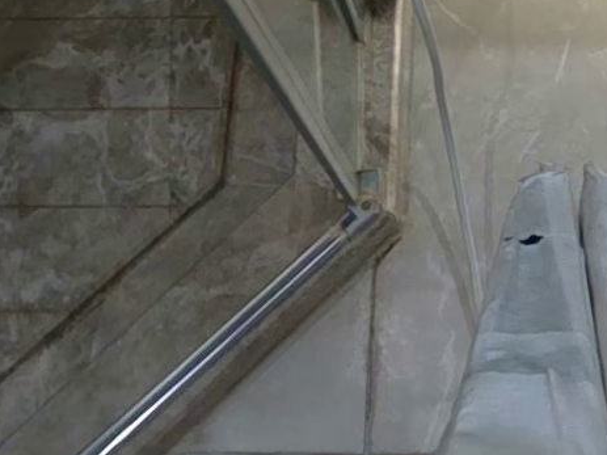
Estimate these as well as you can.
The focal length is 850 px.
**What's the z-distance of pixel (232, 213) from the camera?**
~60.8 centimeters

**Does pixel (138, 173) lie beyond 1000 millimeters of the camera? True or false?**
false

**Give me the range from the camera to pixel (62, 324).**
~61.0 centimeters

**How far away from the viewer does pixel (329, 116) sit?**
~55.2 centimeters

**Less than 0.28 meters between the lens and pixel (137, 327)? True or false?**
false

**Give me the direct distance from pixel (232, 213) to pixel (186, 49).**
~13.5 centimeters

